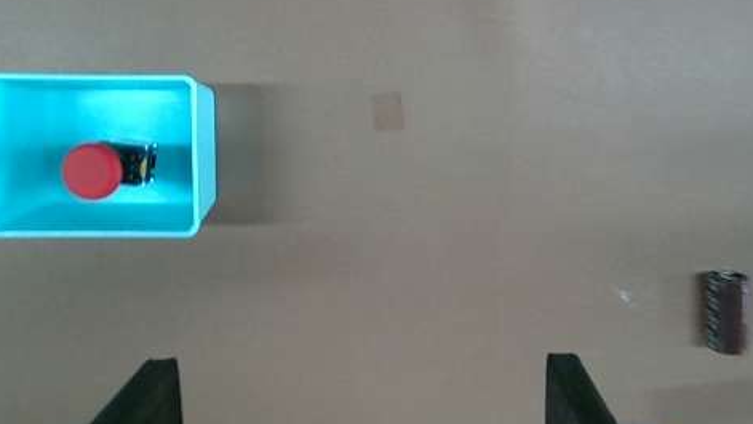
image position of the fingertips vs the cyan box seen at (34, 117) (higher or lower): lower
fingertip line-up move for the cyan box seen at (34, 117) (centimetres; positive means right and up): -26.8, +5.0
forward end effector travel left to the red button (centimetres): 23.8
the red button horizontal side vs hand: left
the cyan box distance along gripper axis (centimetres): 30.0
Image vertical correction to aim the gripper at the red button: up
